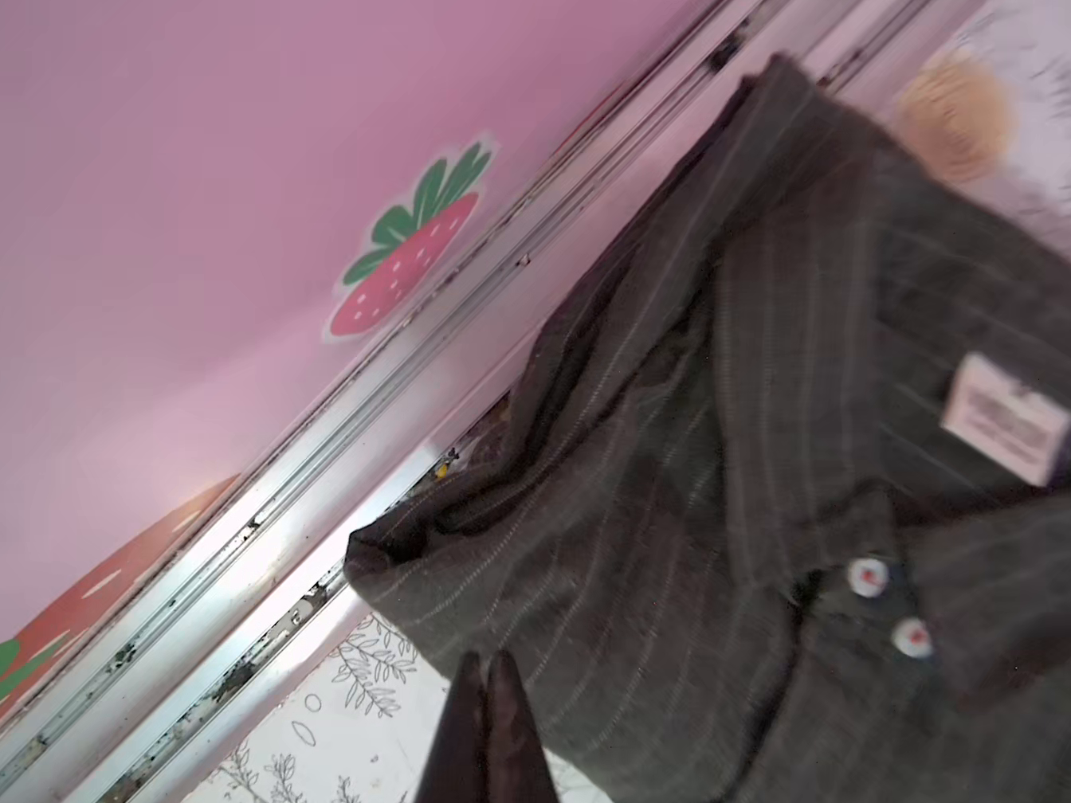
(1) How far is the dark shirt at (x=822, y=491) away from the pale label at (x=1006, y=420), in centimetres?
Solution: The dark shirt and the pale label sit about 6 cm from each other.
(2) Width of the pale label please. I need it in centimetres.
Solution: The span of the pale label from edge to edge is 2 cm.
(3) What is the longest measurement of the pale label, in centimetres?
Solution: Measured along its longest side, the pale label is about 3 cm.
